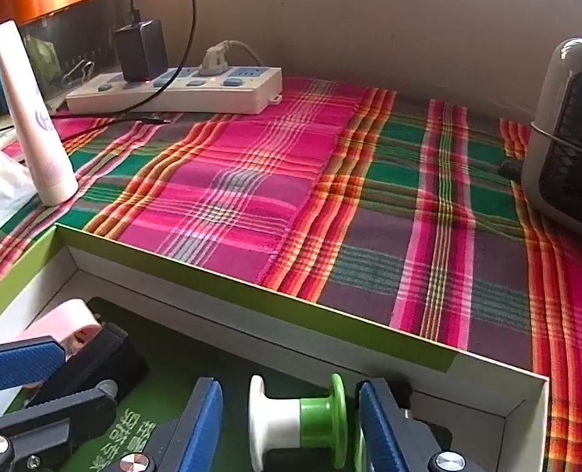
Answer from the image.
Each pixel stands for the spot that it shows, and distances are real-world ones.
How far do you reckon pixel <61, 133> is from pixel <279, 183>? about 0.280 m
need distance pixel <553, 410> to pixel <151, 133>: about 0.362 m
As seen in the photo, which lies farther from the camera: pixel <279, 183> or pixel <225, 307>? pixel <279, 183>
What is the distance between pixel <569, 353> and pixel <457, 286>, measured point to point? about 0.073 m
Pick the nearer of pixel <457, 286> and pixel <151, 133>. pixel <457, 286>
